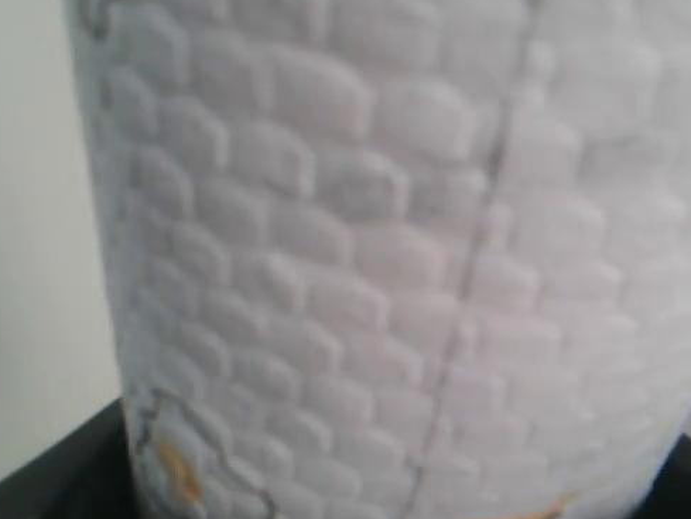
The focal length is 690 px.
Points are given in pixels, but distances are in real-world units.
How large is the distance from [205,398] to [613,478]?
44 mm

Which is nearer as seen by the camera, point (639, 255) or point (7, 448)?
point (639, 255)

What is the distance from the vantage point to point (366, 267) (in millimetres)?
57

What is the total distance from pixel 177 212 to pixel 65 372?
24.81 inches

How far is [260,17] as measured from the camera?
0.049 m

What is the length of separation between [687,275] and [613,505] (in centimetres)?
3.3

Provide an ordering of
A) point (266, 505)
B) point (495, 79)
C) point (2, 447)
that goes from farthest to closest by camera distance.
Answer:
1. point (2, 447)
2. point (266, 505)
3. point (495, 79)

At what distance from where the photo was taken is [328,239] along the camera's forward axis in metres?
0.056

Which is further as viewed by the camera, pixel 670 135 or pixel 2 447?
pixel 2 447

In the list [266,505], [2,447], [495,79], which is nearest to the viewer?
[495,79]

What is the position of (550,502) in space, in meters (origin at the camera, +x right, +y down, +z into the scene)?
(0.021, 0.025, 0.072)

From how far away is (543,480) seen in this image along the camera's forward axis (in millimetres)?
69

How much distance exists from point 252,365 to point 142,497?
0.035 metres

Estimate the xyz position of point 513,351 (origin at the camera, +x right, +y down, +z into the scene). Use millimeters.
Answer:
(15, 8, 60)

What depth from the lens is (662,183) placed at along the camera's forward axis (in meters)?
0.053

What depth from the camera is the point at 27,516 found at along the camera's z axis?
0.074 metres

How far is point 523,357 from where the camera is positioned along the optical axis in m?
0.060

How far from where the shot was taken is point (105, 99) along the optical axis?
2.35 inches

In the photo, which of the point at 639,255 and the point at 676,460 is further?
the point at 676,460

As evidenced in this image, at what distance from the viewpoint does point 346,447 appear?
0.219 feet

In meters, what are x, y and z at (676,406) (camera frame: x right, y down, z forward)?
(0.035, 0.015, 0.072)

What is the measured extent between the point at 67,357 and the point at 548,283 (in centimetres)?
63.7
